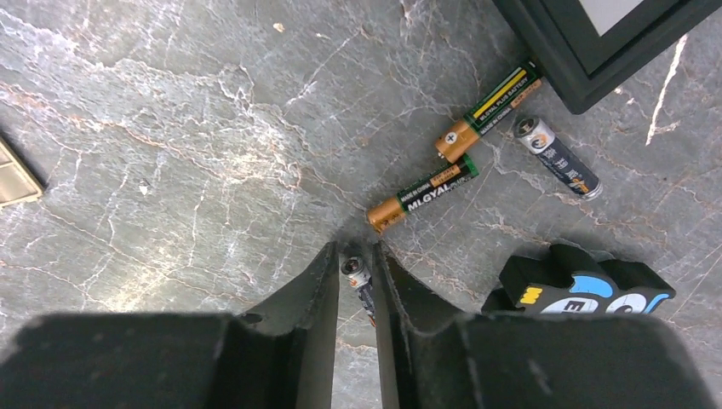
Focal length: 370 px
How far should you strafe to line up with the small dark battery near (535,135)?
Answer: right 0.060 m
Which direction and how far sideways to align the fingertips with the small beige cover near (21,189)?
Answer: left 0.118 m
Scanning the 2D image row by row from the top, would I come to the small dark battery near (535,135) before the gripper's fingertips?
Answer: yes
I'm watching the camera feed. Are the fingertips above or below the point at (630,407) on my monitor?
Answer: above
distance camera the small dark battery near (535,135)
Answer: 0.122 m
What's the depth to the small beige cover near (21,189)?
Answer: 0.129 m
